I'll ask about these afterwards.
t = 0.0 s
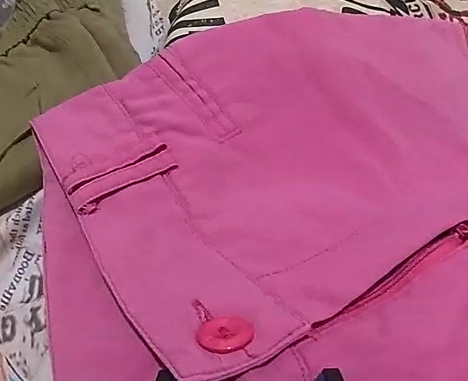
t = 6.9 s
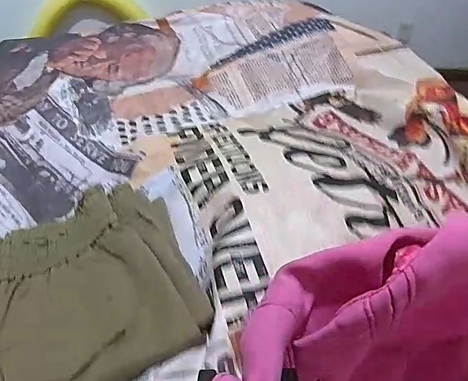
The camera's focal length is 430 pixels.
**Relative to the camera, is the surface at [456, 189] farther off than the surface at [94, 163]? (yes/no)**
No

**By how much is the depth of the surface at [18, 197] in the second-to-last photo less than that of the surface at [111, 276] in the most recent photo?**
0.128 m

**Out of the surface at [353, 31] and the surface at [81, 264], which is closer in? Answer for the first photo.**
The surface at [81, 264]

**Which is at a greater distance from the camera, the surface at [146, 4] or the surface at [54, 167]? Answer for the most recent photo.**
The surface at [146, 4]

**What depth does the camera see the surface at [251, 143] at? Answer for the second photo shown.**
~0.461 m

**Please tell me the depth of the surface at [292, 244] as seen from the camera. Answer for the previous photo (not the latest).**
~0.150 m

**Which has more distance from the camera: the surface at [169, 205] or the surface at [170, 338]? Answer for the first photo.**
The surface at [169, 205]

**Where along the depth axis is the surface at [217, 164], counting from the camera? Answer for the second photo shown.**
~0.428 m

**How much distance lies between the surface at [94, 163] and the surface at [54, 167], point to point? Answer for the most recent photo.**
~0.053 m

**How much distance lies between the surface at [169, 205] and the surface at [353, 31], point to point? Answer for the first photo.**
~0.161 m

